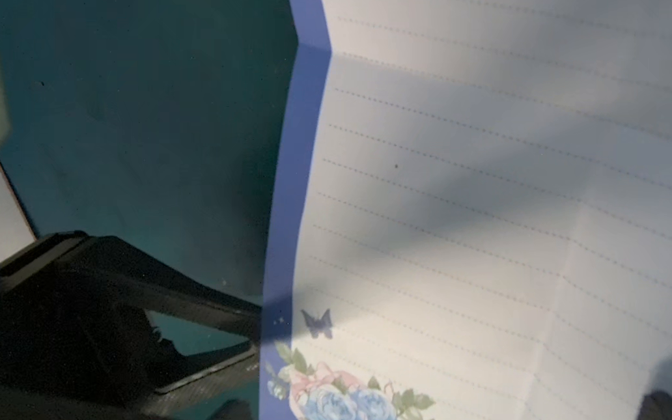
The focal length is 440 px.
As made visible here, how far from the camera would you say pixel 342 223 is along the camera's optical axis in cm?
14.4

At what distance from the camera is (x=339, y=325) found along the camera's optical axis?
161mm

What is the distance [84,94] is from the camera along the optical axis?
0.781 feet

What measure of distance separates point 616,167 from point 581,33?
0.091 ft

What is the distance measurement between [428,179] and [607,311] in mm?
55

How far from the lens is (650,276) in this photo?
88mm

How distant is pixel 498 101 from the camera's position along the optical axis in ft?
0.317

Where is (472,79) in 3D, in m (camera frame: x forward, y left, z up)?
(0.099, -0.033, 0.029)

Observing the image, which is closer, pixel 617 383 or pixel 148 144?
pixel 617 383

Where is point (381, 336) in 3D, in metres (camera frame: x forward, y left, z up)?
(0.152, -0.017, -0.040)

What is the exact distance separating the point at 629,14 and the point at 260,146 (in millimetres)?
124

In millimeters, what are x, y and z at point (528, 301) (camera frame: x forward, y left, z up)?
(113, -53, -23)

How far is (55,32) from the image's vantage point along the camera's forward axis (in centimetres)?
23.4

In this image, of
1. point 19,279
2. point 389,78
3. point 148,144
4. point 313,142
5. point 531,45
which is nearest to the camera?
point 531,45

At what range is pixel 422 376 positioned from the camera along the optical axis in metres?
0.149

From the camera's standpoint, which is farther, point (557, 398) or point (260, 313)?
point (260, 313)

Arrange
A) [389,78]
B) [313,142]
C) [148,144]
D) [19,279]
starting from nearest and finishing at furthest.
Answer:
1. [389,78]
2. [313,142]
3. [19,279]
4. [148,144]

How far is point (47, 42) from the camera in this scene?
243 millimetres

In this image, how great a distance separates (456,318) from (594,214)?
0.178 ft

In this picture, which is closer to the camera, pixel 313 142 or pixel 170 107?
pixel 313 142

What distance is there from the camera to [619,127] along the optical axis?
0.266 feet

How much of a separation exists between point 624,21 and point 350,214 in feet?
0.298

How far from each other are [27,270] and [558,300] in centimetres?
17.1
